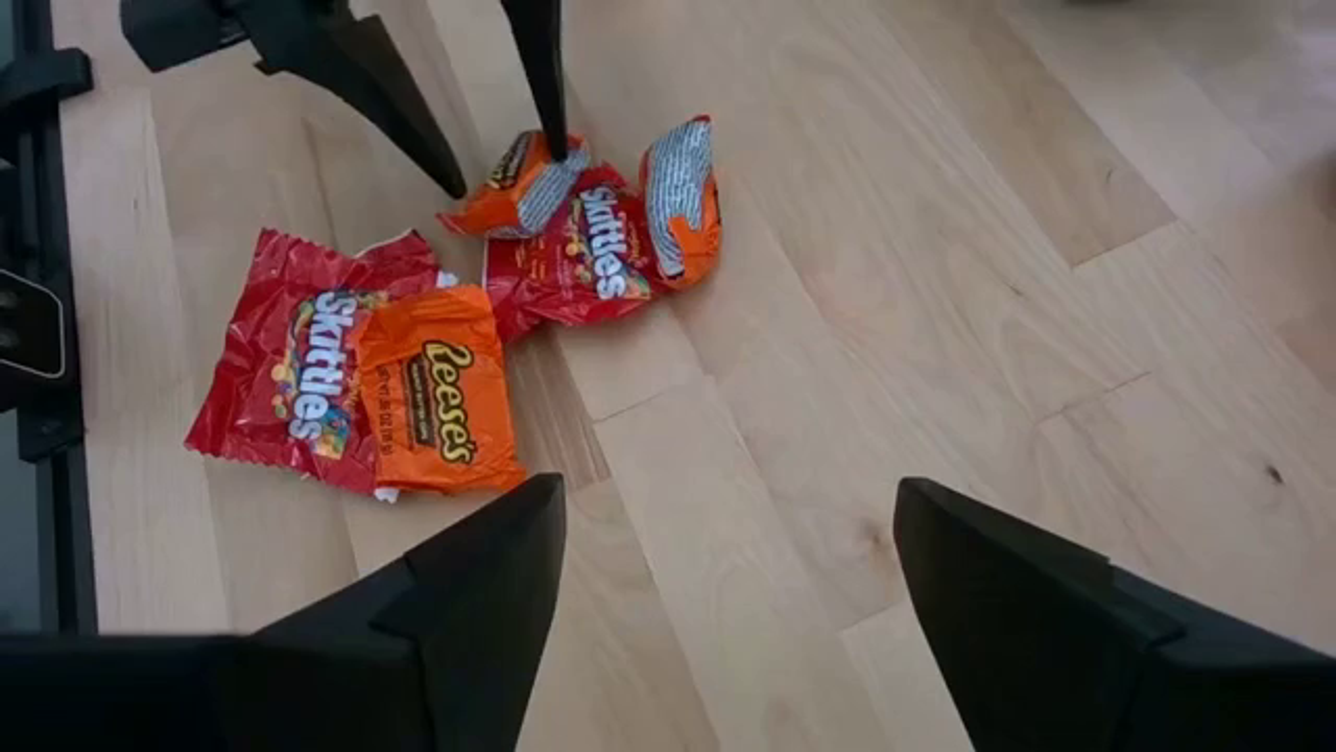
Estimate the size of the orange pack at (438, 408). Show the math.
Real span ≈ 6.7 cm
Endpoints: (419, 297), (453, 492)
Span in pixels = √((453 - 419)² + (492 - 297)²) = 198 px
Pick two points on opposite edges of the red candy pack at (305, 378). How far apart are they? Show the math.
Real span ≈ 7.8 cm
Endpoints: (279, 465), (343, 255)
Span in pixels = √((343 - 279)² + (465 - 255)²) = 220 px
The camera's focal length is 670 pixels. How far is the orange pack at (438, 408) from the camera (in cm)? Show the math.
Distance from the camera = focal length × real span / span in pixels = 670 × 6.7 / 198 = 22.7 cm
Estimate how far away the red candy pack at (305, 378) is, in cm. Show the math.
Distance from the camera = focal length × real span / span in pixels = 670 × 7.8 / 220 = 23.8 cm
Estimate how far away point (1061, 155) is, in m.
0.265
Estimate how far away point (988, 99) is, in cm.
27.6
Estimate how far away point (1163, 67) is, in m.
0.275
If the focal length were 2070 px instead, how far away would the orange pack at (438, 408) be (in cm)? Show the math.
Distance from the camera = focal length × real span / span in pixels = 2070 × 6.7 / 198 = 70.0 cm
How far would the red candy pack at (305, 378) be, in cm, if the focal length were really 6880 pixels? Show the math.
Distance from the camera = focal length × real span / span in pixels = 6880 × 7.8 / 220 = 243.9 cm
